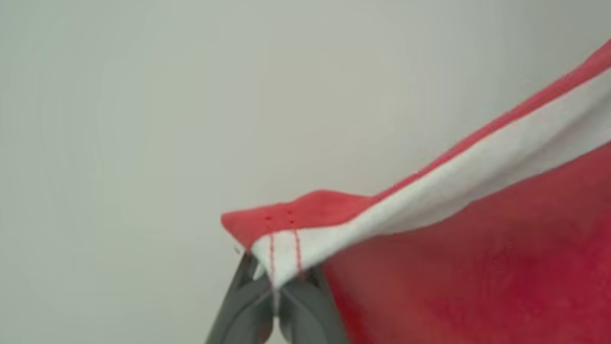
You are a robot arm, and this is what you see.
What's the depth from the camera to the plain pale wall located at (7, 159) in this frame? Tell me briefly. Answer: Roughly 234 mm.
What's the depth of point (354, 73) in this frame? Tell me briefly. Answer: Roughly 441 mm.
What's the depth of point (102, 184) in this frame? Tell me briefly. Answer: Roughly 260 mm.
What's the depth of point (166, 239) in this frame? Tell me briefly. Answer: Roughly 280 mm.
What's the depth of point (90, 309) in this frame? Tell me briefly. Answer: Roughly 255 mm.
